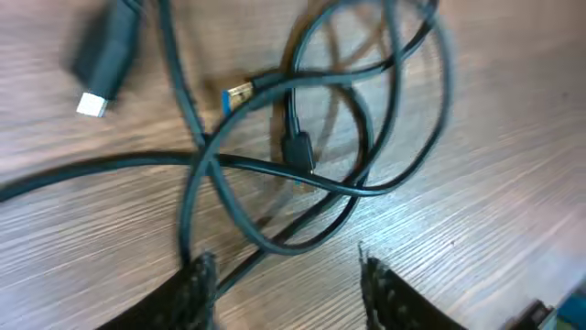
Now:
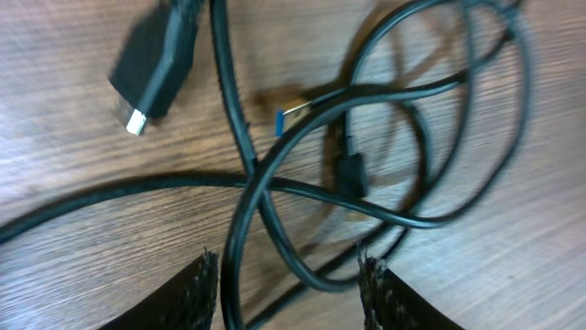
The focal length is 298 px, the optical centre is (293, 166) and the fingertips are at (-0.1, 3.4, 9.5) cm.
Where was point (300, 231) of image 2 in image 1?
[255, 206]
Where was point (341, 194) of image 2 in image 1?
[290, 168]
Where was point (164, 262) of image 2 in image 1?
[128, 238]
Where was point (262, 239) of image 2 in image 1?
[219, 214]
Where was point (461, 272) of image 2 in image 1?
[407, 240]
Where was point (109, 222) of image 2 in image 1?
[69, 201]
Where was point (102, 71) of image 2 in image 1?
[59, 61]
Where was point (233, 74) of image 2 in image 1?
[180, 59]
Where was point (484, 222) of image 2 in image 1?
[423, 193]
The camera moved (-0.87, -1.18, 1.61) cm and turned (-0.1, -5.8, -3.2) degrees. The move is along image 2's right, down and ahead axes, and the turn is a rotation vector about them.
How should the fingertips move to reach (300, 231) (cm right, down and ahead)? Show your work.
Same point in image 1: (255, 206)
Lens distortion: small
With the camera's turn undone = (255, 206) rotated by (0.1, 5.8, 3.2) degrees = (283, 204)
Disparity in y = 204 - 231 = -27 px
Pixels from centre = 204 - 166 = 38 px
Depth = (focal length · move down - pixels from centre · move ahead) / disparity = (298 · (-1.18) - 38 · 1.61) / (-27) = (-351.64 - 61.18) / (-27) = -412.82 / (-27) = 15.3 cm
Right of the camera = (x - centre x) · depth / focal length = (300 - 293) · 15.3 / 298 = 0.4 cm
Down from the camera = (y - centre y) · depth / focal length = (231 - 166) · 15.3 / 298 = 3.3 cm
Offset = (right, down, depth) - fingertips = (0.4, 3.3, 15.3) - (-0.1, 3.4, 9.5) = (0.5, -0.1, 5.8) cm
Is that point where the fingertips would close? no
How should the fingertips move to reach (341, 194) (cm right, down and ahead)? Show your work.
Same point in image 1: (290, 168)
Lens distortion: small
With the camera's turn undone = (290, 168) rotated by (0.1, 5.8, 3.2) degrees = (320, 168)
Disparity in y = 168 - 194 = -26 px
Pixels from centre = 168 - 166 = 2 px
Depth = (focal length · move down - pixels from centre · move ahead) / disparity = (298 · (-1.18) - 2 · 1.61) / (-26) = (-351.64 - 3.22) / (-26) = -354.86 / (-26) = 13.6 cm
Right of the camera = (x - centre x) · depth / focal length = (341 - 293) · 13.6 / 298 = 2.2 cm
Down from the camera = (y - centre y) · depth / focal length = (194 - 166) · 13.6 / 298 = 1.3 cm
Offset = (right, down, depth) - fingertips = (2.2, 1.3, 13.6) - (-0.1, 3.4, 9.5) = (2.3, -2.1, 4.1) cm
Is that point where the fingertips would close? no
